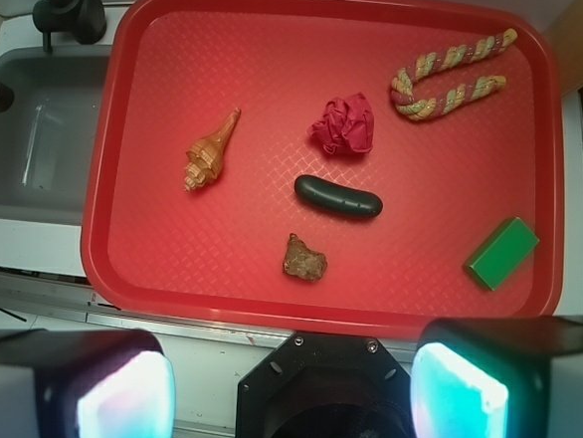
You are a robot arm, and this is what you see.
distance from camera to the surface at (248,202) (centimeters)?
About 29.7 cm.
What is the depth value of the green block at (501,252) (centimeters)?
About 27.4 cm.
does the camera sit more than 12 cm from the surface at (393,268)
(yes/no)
Yes.
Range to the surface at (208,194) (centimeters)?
About 29.8 cm.
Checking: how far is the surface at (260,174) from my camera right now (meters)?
About 0.301 m.
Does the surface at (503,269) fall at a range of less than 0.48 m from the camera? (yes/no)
Yes.
